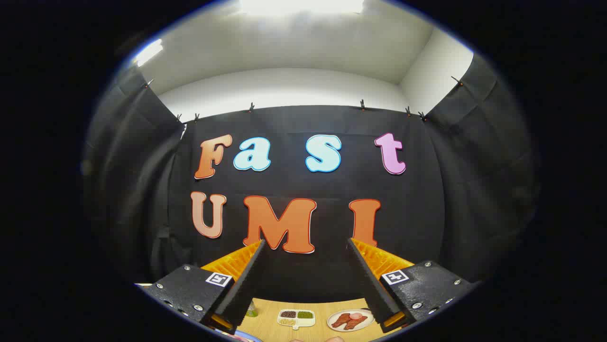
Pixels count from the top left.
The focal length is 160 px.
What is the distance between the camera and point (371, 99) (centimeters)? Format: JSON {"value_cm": 193.8}
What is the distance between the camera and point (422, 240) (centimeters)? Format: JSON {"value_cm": 59.0}
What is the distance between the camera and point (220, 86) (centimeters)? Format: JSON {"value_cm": 183.2}
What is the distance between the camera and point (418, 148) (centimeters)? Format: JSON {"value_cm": 80.2}
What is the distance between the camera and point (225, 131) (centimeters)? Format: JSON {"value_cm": 100.7}
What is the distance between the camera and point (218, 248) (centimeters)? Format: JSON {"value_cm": 71.2}
